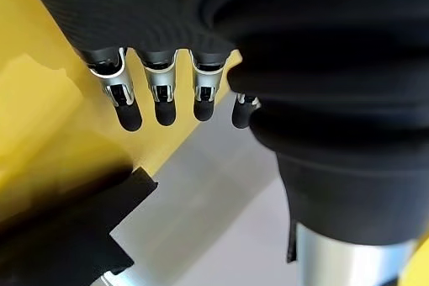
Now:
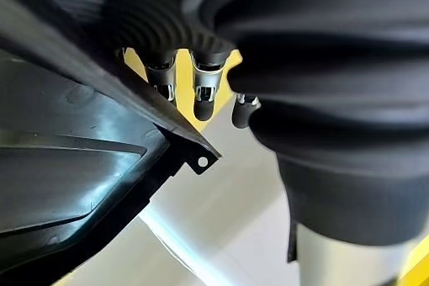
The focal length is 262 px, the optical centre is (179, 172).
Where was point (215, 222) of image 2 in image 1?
[158, 268]
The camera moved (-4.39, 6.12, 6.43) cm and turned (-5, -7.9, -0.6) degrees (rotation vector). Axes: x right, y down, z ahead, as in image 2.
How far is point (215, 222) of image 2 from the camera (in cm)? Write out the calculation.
In image 1: (158, 268)
Lens distortion: small
Without the rotation = (158, 268) rotated by (5, 7.9, 0.6) degrees = (193, 243)
Shift in x = 193 - 215 = -22 px
Pixels from centre = 193 - 179 = 14 px
Depth = (focal length * move right - pixels from centre * move ahead) / shift = (262 * (-4.39) - 14 * 6.43) / (-22) = (-1150.18 - 90.02) / (-22) = -1240.2 / (-22) = 56.4 cm
